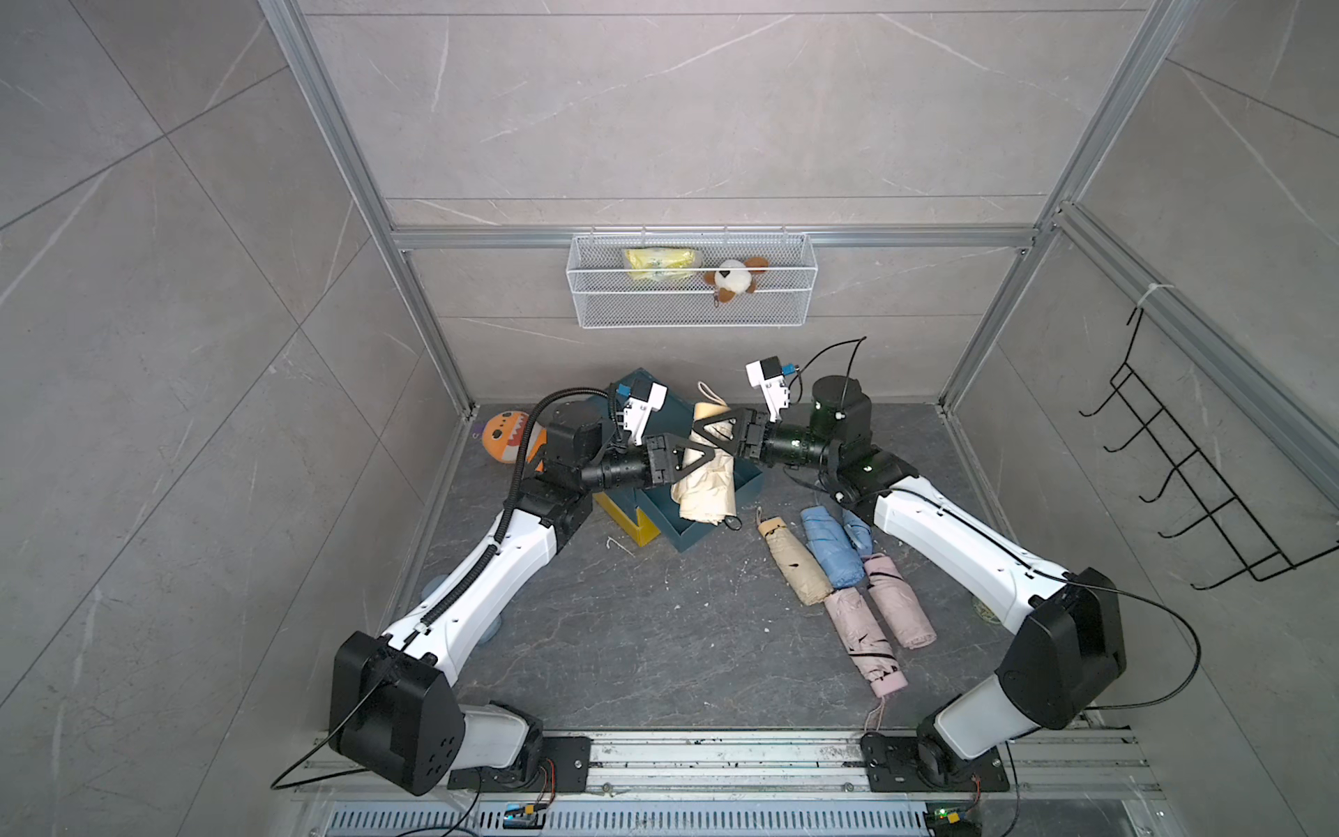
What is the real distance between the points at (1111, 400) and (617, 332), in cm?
90.1
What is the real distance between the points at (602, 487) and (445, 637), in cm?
25.5
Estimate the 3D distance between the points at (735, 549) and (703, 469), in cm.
35.0
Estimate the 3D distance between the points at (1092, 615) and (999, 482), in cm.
74.7
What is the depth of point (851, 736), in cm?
78.8
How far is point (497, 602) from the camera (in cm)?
49.9
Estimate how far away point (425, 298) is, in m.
1.039
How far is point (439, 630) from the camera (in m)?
0.440
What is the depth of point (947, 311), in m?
1.080
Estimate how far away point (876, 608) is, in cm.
89.2
